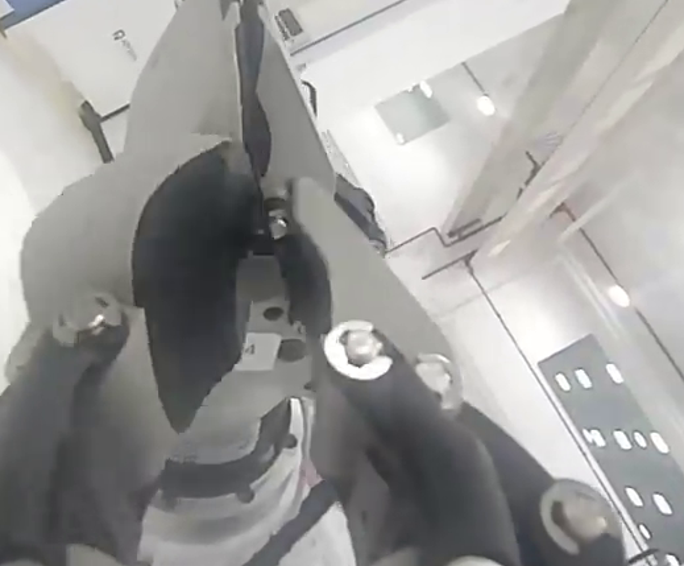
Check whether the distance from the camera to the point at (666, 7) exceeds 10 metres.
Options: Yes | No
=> No
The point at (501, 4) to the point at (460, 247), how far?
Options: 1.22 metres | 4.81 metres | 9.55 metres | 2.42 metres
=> 4.81 metres
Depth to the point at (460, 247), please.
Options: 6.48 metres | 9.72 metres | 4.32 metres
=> 9.72 metres
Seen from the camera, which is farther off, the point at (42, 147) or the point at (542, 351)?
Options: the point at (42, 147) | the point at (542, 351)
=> the point at (542, 351)
